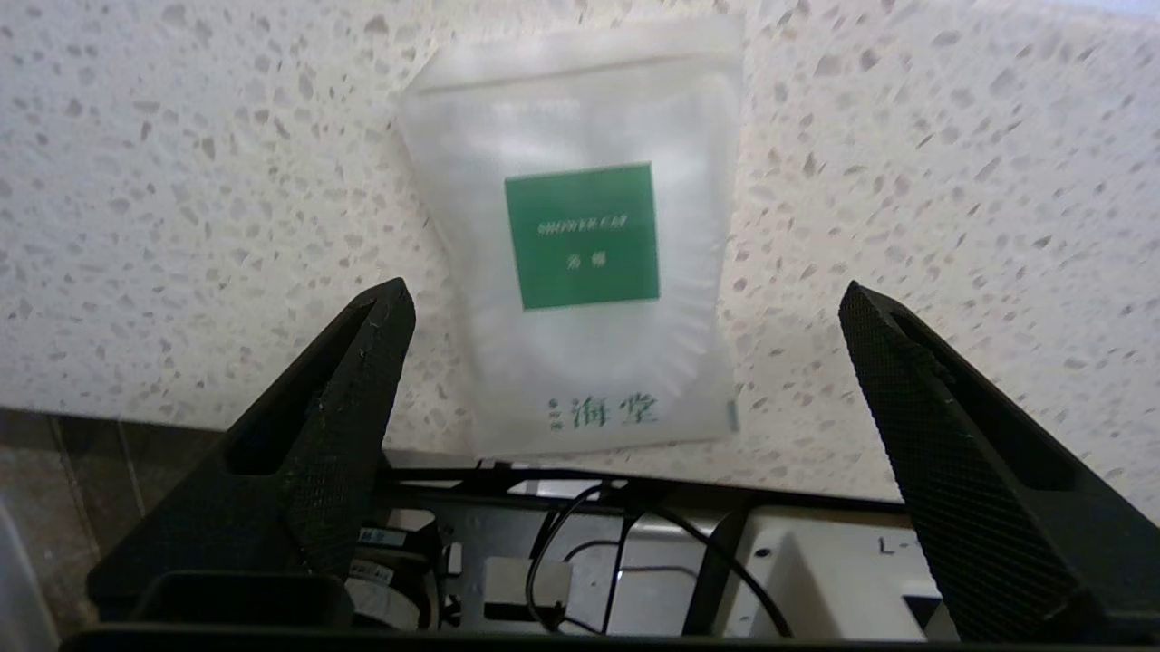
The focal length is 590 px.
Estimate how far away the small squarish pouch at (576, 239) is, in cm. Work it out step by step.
Actual span ≈ 5.9 cm
Opposite edges: (445, 252), (728, 225)
Span in the image = √((728 − 445)² + (252 − 225)²) = 284 px
Depth = focal length × actual span / span in the image = 590 × 5.9 / 284 = 12.3 cm
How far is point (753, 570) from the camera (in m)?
0.381
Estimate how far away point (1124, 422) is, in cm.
16.2
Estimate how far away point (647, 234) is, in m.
0.119
